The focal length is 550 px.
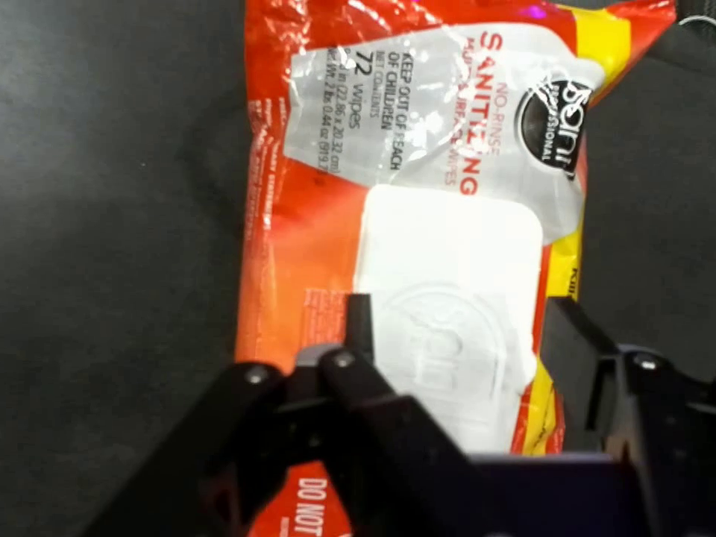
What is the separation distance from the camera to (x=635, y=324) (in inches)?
10.87

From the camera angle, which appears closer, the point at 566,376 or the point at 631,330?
the point at 566,376

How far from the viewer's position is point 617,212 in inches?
10.40

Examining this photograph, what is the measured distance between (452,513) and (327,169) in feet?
0.460

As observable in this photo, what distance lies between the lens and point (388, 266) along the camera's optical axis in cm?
19.5

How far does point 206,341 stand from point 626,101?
0.727ft

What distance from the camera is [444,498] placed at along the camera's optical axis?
75 millimetres

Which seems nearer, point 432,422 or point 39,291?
point 432,422

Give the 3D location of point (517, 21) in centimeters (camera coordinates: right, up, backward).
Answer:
(5.5, 8.5, -18.9)

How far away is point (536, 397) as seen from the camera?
0.201 meters

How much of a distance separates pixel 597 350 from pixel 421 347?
7.4 cm

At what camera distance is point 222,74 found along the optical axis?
22.1cm

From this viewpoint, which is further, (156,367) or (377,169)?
(156,367)

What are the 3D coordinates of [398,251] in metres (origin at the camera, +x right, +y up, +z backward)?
(0.014, 0.006, -0.195)

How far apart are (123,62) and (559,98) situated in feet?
0.538

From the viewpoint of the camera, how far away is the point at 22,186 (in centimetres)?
21.6

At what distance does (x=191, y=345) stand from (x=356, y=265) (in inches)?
3.49

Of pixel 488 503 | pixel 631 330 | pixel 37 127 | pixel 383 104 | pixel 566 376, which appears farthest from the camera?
pixel 631 330

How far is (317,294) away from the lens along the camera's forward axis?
19.8cm

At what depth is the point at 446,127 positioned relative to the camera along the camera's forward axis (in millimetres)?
190

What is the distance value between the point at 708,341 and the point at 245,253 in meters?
0.242

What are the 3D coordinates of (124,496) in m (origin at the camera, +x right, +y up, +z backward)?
(-0.035, -0.035, -0.083)

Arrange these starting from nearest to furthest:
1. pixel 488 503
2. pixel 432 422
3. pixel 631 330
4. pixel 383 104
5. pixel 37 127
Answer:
pixel 488 503 < pixel 432 422 < pixel 383 104 < pixel 37 127 < pixel 631 330
